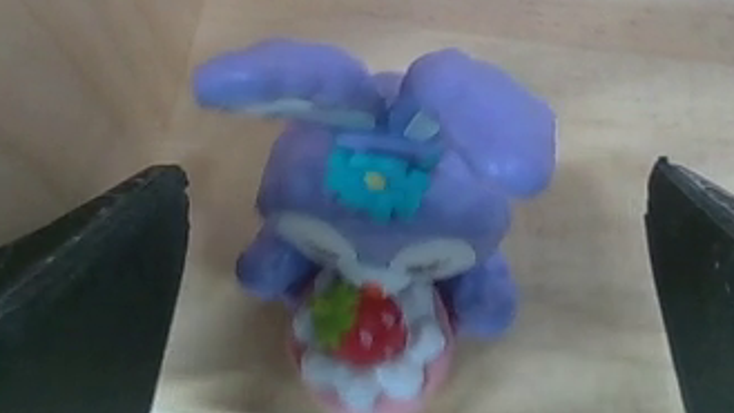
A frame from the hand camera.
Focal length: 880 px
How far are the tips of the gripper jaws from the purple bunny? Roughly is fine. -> Distance from the fingertips to the purple bunny: 3 cm.
